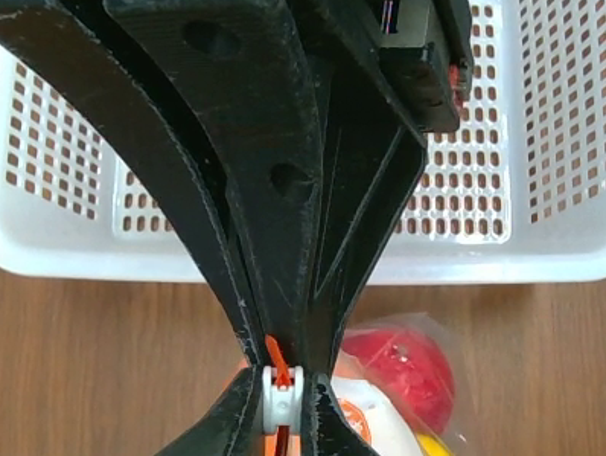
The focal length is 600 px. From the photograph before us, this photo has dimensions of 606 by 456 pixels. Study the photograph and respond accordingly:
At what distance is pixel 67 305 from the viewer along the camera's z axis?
1.295 feet

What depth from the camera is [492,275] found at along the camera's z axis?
28.5cm

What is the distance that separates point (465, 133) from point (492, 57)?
5.9 cm

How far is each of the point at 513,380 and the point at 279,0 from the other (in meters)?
0.351

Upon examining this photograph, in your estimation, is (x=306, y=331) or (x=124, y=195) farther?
(x=124, y=195)

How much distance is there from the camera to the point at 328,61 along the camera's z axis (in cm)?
10.4

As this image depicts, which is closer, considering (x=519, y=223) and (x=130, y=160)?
(x=130, y=160)

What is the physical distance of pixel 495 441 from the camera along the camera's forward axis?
362mm

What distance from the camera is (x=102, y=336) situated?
0.388 m

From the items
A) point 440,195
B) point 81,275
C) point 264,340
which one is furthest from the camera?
point 440,195

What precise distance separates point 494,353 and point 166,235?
0.230 meters

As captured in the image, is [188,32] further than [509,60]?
No

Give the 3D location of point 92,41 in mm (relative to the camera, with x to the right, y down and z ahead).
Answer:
(-31, -27, 90)

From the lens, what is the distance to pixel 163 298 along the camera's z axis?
394 millimetres

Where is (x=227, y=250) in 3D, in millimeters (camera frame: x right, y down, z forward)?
(-16, 5, 128)

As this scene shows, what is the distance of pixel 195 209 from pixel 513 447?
0.318 meters

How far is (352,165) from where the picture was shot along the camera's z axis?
0.461 ft

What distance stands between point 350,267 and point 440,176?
0.264m

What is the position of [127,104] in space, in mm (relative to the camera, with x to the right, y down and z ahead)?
(-30, -21, 103)

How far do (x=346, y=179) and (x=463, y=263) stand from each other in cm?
16.5

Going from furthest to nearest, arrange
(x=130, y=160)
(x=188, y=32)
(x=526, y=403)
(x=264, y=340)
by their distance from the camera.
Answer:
(x=526, y=403) > (x=264, y=340) > (x=130, y=160) > (x=188, y=32)

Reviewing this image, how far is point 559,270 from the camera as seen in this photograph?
285 millimetres

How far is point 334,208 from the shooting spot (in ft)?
0.462
